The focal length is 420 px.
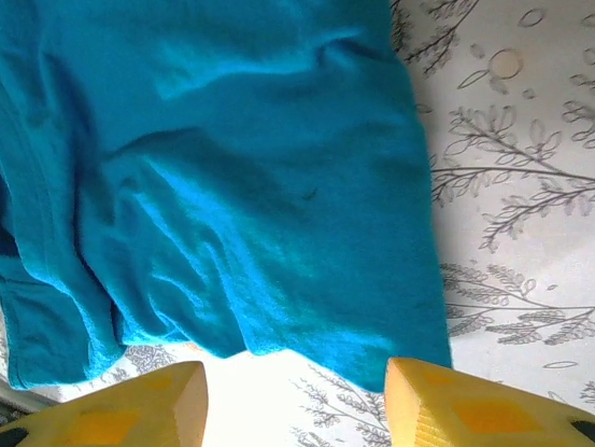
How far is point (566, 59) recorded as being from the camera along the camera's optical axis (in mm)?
123

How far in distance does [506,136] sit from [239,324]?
0.407ft

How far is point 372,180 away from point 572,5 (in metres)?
0.074

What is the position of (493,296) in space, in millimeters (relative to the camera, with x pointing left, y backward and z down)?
(-74, -160, 28)

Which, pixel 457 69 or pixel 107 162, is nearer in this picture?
pixel 457 69

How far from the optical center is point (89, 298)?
0.204 metres

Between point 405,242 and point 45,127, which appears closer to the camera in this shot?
point 405,242

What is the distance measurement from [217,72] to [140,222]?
79 millimetres

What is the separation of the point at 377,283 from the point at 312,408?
11.6cm

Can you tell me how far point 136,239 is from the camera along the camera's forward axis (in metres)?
0.194

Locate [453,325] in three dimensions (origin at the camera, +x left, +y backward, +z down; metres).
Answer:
(-0.064, -0.172, 0.042)

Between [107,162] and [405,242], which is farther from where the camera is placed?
[107,162]

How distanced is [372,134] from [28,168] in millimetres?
164

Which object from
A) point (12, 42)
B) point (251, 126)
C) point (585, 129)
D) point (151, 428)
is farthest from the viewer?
point (12, 42)

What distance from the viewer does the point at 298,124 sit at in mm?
146

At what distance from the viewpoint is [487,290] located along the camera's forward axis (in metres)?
0.160

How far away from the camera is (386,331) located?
0.149 metres

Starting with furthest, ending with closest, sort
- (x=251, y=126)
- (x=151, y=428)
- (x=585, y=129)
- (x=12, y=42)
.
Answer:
(x=12, y=42), (x=251, y=126), (x=585, y=129), (x=151, y=428)

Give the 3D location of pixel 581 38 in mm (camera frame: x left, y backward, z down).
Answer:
(-81, -120, -53)

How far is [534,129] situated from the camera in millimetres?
133

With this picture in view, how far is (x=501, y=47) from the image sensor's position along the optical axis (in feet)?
0.422

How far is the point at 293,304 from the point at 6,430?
0.338 ft

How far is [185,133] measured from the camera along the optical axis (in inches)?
6.62
